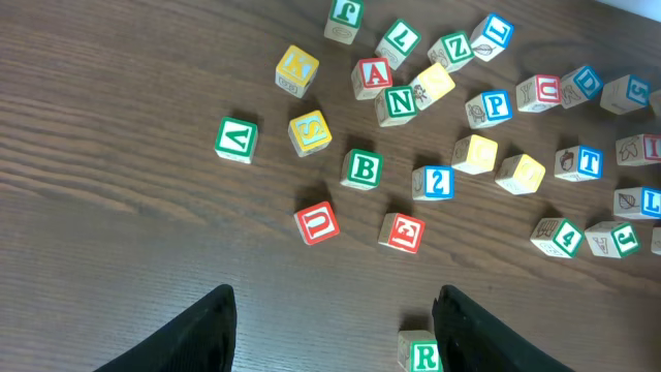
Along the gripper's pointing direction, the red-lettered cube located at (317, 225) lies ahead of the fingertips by 17.5 cm.
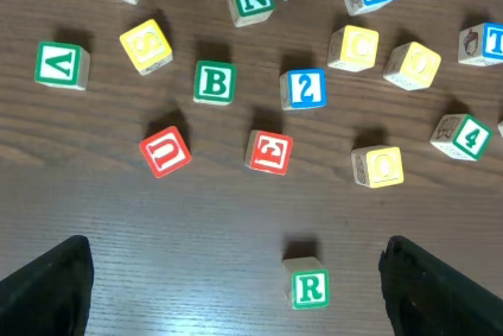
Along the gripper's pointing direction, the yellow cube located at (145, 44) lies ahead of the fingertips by 21.4 cm.
